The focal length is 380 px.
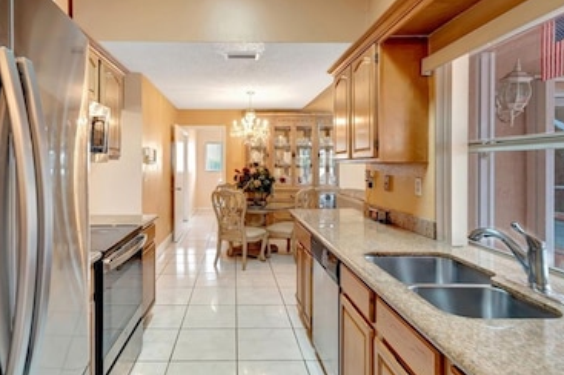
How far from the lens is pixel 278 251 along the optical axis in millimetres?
5849

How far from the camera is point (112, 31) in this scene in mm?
2903

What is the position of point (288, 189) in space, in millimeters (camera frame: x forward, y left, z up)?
(6615, -62, -22)

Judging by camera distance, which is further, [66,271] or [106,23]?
[106,23]

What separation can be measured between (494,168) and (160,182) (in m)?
4.21

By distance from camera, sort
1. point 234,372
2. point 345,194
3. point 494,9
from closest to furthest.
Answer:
point 494,9, point 234,372, point 345,194

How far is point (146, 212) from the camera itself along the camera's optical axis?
4.41 metres

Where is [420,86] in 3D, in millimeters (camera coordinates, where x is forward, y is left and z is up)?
(2377, -821, 619)

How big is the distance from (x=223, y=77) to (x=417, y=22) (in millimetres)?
2690

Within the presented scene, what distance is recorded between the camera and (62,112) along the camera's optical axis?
977 mm

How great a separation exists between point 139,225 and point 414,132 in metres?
1.93

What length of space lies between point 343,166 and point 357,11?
239cm

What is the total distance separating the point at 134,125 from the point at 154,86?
0.90 metres

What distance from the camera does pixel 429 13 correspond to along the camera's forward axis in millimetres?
1979

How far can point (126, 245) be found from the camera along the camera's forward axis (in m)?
2.26

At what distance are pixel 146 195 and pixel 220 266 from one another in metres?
1.33

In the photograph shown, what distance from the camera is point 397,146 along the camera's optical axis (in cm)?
239

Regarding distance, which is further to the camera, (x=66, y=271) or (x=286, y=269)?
(x=286, y=269)

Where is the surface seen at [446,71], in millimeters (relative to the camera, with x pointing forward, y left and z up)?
(2228, -913, 664)

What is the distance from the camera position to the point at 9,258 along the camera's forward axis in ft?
2.39

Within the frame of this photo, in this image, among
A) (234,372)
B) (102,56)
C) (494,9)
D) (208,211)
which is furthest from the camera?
(208,211)

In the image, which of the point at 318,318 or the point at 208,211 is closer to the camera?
the point at 318,318

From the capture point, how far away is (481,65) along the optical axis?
2228mm
